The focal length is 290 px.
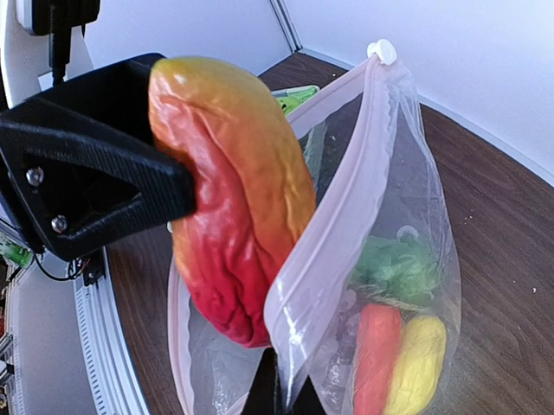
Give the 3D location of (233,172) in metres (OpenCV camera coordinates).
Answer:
(-0.012, -0.008, 0.073)

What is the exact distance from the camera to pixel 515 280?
0.28 metres

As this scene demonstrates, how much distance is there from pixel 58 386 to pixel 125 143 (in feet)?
2.29

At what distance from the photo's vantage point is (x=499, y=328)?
26.1cm

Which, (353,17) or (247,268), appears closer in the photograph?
(247,268)

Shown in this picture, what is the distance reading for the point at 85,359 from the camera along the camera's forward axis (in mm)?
441

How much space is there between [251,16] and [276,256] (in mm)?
803

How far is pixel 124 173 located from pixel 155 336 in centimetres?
45.0

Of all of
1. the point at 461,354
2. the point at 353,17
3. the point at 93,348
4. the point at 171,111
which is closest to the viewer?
the point at 171,111

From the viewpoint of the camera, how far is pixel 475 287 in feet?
0.98

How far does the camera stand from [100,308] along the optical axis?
49.8 cm

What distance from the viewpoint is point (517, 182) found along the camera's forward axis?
342mm

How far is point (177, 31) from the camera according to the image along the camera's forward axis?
0.61 metres

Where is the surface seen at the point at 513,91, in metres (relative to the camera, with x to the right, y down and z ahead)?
(0.347, -0.171, 0.319)

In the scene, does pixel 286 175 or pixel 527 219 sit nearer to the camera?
pixel 286 175

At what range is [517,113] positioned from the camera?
1.106 feet

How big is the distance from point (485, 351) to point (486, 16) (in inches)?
17.14

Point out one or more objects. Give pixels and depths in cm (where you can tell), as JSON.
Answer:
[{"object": "zipper", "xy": [333, 217]}, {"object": "fruit", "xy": [234, 190], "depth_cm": 7.4}, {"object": "red chili", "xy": [376, 354]}, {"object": "zip-top bag", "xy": [407, 217]}]
